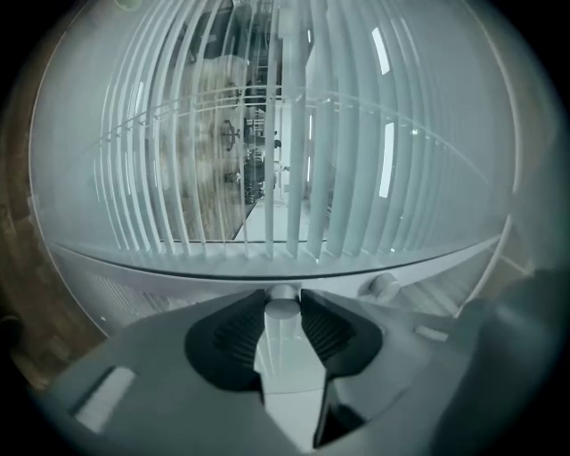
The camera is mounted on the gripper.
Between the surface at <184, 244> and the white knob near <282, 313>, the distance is 12 cm.
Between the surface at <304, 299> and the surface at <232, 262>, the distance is 7 cm.
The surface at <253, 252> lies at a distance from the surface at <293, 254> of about 4 cm.
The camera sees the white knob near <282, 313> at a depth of 11 cm.
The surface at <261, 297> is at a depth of 10 cm.
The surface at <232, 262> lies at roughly 12 cm from the camera.
